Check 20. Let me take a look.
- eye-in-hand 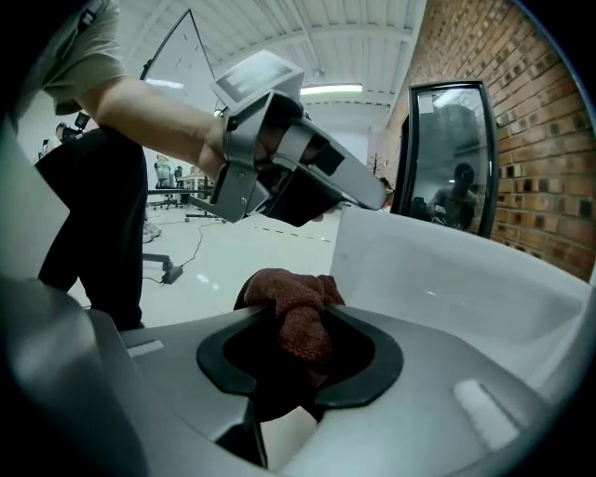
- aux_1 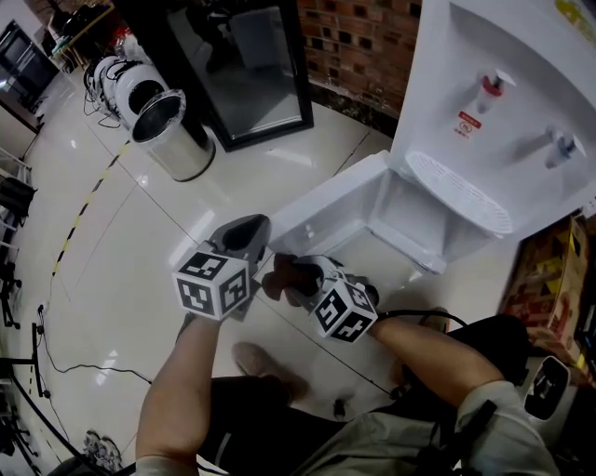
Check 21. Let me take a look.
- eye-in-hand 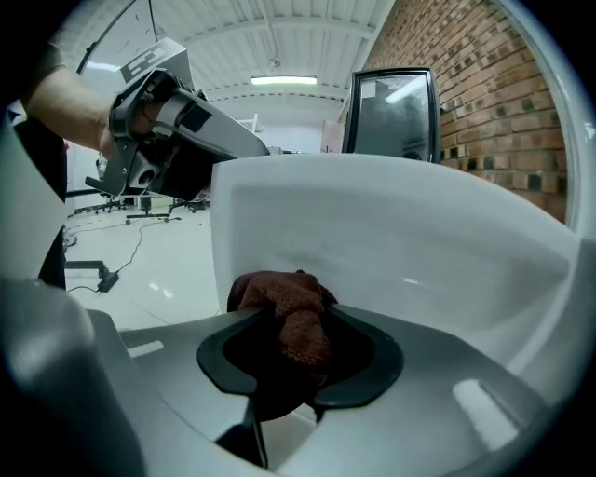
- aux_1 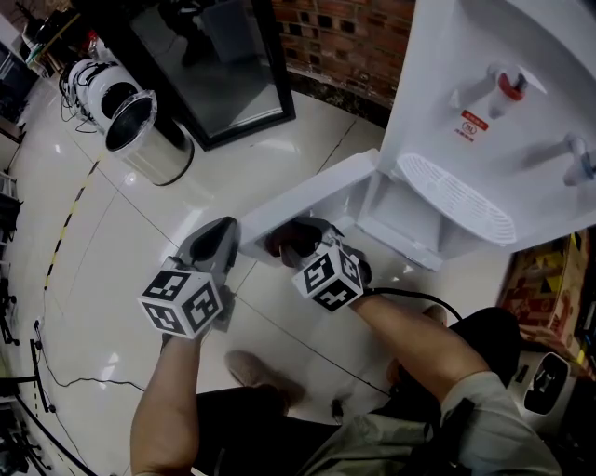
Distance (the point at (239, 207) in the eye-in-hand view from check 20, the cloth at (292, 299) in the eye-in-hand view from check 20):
9.6 cm
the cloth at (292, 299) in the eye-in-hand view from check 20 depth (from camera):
6.7 cm
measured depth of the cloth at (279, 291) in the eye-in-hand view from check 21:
7.0 cm
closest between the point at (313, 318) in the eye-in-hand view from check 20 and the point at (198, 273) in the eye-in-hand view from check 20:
the point at (313, 318) in the eye-in-hand view from check 20
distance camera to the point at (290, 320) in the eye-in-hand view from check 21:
5.8 cm
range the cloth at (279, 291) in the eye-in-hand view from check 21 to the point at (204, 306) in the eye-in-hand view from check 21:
50.1 cm
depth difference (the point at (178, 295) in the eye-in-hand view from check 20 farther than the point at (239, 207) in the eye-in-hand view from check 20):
30.7 cm
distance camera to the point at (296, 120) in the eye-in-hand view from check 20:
10.3 cm
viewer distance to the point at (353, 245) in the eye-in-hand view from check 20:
12.4 cm
